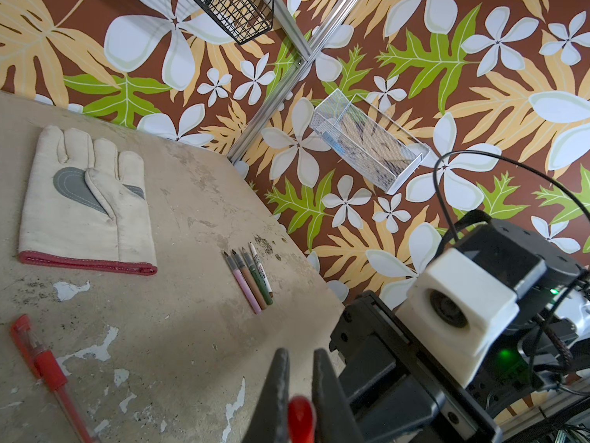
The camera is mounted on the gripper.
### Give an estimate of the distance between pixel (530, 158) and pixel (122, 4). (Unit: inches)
About 33 in.

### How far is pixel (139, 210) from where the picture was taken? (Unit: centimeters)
About 39 cm.

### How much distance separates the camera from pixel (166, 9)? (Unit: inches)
About 19 in.

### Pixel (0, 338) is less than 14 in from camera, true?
Yes.

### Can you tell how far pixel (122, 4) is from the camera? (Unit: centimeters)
About 43 cm.

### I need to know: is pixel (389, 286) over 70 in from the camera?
No.

